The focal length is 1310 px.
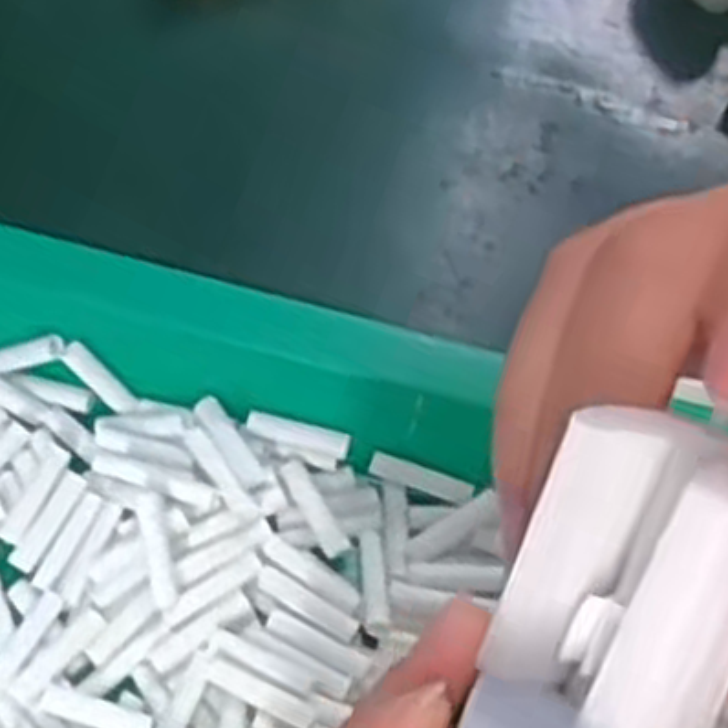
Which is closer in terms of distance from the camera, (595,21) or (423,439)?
(423,439)

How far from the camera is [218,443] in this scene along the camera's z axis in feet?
0.933

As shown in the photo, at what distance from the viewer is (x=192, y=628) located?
0.274m

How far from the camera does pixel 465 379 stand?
0.278 m

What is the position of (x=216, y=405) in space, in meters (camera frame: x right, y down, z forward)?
(-0.032, 0.009, 0.288)

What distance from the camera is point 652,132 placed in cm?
33.9

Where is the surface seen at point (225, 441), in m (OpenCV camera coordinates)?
(-0.030, 0.016, 0.284)

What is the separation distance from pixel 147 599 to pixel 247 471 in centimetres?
3.3

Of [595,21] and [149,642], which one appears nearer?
[149,642]

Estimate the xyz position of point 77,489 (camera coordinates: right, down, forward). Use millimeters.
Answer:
(-62, 27, 284)

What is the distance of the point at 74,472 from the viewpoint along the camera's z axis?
0.936ft

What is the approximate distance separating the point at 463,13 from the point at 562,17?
2.7cm

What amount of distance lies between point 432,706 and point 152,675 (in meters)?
0.125

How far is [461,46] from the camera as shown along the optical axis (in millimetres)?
350

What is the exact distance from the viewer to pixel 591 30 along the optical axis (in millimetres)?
354

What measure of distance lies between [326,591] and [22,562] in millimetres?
64

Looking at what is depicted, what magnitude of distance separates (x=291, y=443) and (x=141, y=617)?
4.8cm

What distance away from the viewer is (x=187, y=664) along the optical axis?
0.891ft

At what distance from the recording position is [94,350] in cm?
28.9
